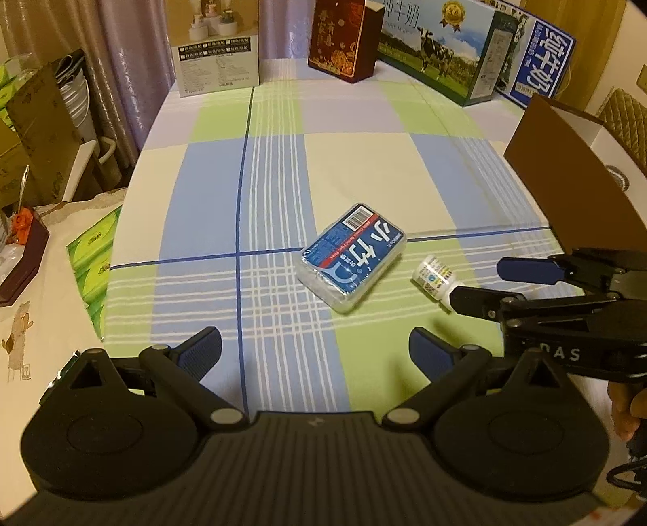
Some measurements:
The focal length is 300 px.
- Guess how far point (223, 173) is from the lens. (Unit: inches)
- About 12.1 inches.
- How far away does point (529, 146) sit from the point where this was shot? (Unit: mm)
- About 313 millimetres.
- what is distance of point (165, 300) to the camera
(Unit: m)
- About 0.225 metres.
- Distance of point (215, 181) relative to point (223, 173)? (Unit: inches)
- About 0.6 inches.
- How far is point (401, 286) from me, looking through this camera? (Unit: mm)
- About 247 millimetres.
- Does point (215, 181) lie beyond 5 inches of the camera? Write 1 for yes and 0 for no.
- 1
